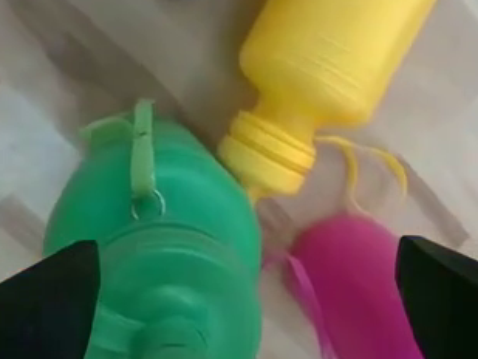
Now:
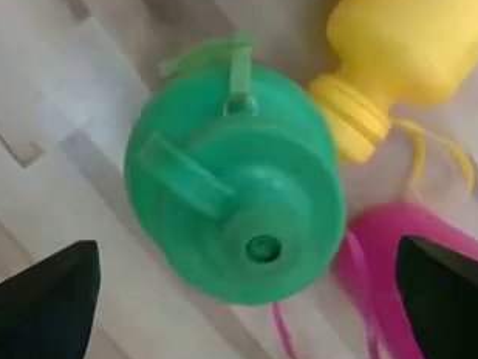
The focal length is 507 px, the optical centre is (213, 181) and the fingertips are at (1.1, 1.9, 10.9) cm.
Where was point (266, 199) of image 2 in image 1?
[174, 332]
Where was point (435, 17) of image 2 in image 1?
[340, 48]
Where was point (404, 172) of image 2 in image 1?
[341, 185]
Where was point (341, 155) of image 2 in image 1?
[271, 192]
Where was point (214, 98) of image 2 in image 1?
[122, 189]
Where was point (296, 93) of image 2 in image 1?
[207, 167]
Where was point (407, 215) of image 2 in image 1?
[349, 228]
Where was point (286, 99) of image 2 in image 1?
[197, 177]
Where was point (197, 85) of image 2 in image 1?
[104, 175]
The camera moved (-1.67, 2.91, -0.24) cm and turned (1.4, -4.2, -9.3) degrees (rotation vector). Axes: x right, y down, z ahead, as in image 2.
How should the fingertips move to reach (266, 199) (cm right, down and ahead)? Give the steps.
In image 1: (174, 332)
Lens distortion: small
Without the rotation = (174, 332) rotated by (-1.4, 4.2, 9.3) degrees = (186, 339)
Disparity in y = 339 − 199 = 140 px
Pixels from centre = 339 − 181 = 158 px
Depth = (focal length × move down − pixels from centre × move ahead) / disparity = (507 × 2.91 − 158 × (-0.24)) / 140 = (1475.37 − (-37.92)) / 140 = 1513.29 / 140 = 10.8 cm
Right of the camera = (x − centre x) × depth / focal length = (266 − 213) × 10.8 / 507 = 1.1 cm
Down from the camera = (y − centre y) × depth / focal length = (199 − 181) × 10.8 / 507 = 0.4 cm
Offset = (right, down, depth) − fingertips = (1.1, 0.4, 10.8) − (1.1, 1.9, 10.9) = (0.0, -1.5, -0.1) cm
Would closing now pinch that exact spot? maybe
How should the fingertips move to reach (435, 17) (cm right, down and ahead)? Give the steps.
In image 1: (340, 48)
Lens distortion: small
Without the rotation = (340, 48) rotated by (-1.4, 4.2, 9.3) degrees = (399, 84)
Disparity in y = 84 − 17 = 67 px
Pixels from centre = 84 − 181 = -97 px
Depth = (focal length × move down − pixels from centre × move ahead) / disparity = (507 × 2.91 − (-97) × (-0.24)) / 67 = (1475.37 − 23.28) / 67 = 1452.09 / 67 = 21.7 cm
Right of the camera = (x − centre x) × depth / focal length = (435 − 213) × 21.7 / 507 = 9.5 cm
Down from the camera = (y − centre y) × depth / focal length = (17 − 181) × 21.7 / 507 = -7.0 cm
Offset = (right, down, depth) − fingertips = (9.5, -7.0, 21.7) − (1.1, 1.9, 10.9) = (8.4, -8.9, 10.8) cm
Would closing now pinch that exact spot? no
